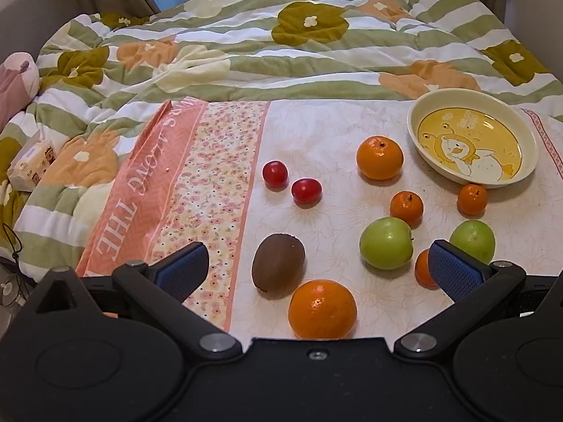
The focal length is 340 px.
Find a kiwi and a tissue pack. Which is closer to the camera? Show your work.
Kiwi: at (277, 264), depth ≈ 31.9 cm
Tissue pack: at (31, 160), depth ≈ 62.7 cm
Compare the depths: 31.9 < 62.7
Closer to the camera: kiwi
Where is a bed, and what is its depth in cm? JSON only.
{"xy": [277, 51], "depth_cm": 99.4}
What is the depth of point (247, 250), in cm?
36.2
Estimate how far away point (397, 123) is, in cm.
49.7
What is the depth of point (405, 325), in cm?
29.9
